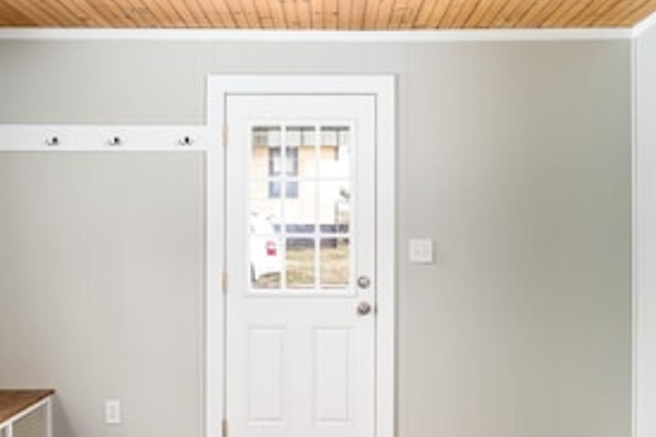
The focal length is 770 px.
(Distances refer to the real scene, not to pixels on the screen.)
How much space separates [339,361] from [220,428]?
29.2 inches

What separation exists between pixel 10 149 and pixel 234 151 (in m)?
1.21

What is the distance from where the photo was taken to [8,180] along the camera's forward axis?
418cm

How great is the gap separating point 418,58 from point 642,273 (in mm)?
1645

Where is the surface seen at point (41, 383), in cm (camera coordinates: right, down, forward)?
(-155, 89, 415)

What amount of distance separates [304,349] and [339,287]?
391 millimetres

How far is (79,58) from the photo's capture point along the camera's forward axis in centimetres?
421

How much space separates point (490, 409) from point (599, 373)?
0.62 metres

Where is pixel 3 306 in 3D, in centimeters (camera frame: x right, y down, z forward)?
(-175, 48, 416)

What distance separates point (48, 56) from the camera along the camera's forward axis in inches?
165

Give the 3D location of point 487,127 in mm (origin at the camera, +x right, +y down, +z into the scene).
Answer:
(862, -486, 4188)

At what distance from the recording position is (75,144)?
4.19 m

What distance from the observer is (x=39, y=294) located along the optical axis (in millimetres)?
4168

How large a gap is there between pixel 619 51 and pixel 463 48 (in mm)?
831

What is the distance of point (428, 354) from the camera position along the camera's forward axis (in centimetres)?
418

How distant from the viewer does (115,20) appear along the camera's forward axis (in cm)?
401

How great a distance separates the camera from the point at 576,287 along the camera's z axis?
164 inches

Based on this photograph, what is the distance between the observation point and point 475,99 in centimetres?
420
